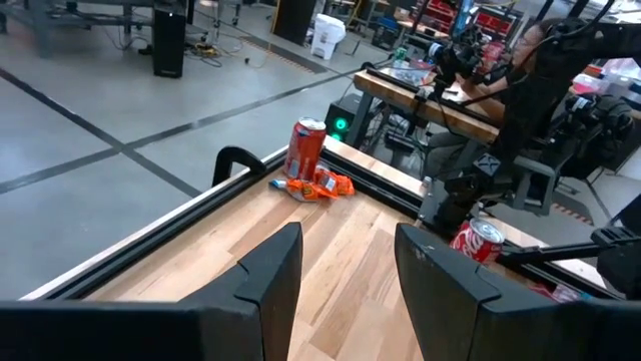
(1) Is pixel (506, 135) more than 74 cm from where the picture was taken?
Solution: No.
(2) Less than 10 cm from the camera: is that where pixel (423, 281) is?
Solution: Yes.
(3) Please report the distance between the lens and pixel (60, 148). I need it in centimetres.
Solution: Approx. 182.4 cm.
